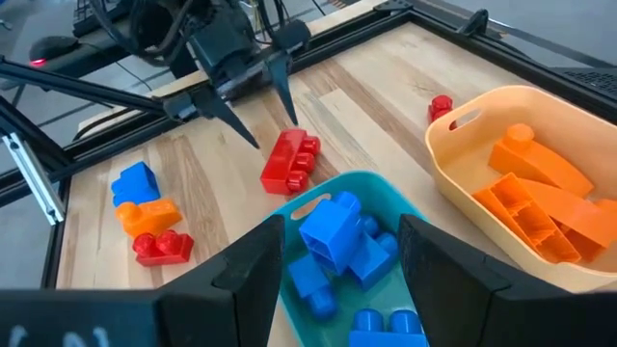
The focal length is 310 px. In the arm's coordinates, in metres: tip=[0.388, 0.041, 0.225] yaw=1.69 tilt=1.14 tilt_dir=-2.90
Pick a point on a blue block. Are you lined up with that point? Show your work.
Blue block: at (332, 229)
Going straight down, the gripper lands: below the image
Offset right in the image ≈ -0.029 m
Offset up in the image ≈ 0.086 m
Image right, in the arm's axes = (cos(yaw), sin(yaw)) = (cos(1.69), sin(1.69)) = (-0.119, 0.993)
Image up, in the arm's axes = (-sin(yaw), cos(yaw)) = (-0.993, -0.119)
Move = offset right × image right + offset up × image up = -0.029 × (-0.119, 0.993) + 0.086 × (-0.993, -0.119) = (-0.082, -0.039) m
Goal = tip + move = (0.388, 0.041) + (-0.082, -0.039) = (0.306, 0.002) m
Distance to move = √((-0.082)² + (-0.039)²) = 0.091 m
Lined up (within 0.02 m)? 0.091 ≥ 0.02, so no
